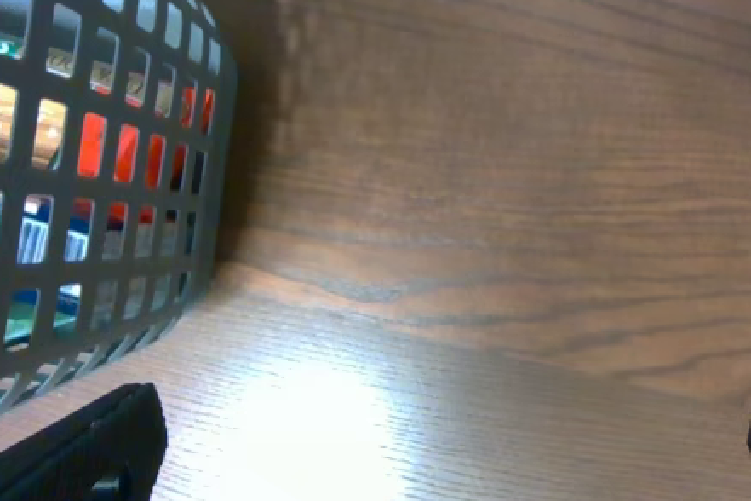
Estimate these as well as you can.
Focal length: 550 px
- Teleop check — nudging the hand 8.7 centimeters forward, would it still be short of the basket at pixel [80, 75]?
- Yes.
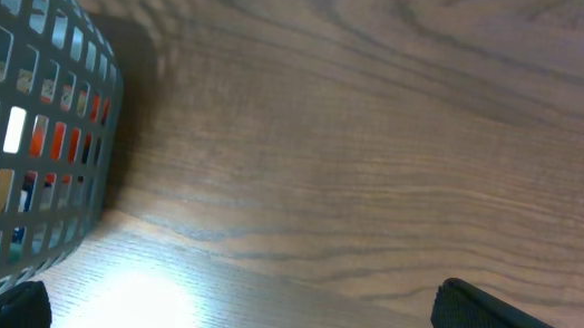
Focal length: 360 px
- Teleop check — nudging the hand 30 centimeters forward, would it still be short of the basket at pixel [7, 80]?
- No.
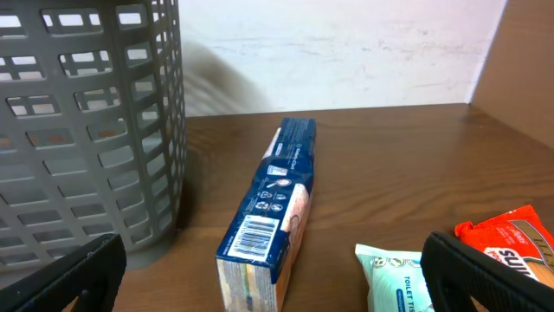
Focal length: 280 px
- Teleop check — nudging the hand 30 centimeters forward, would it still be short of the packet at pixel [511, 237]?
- No.
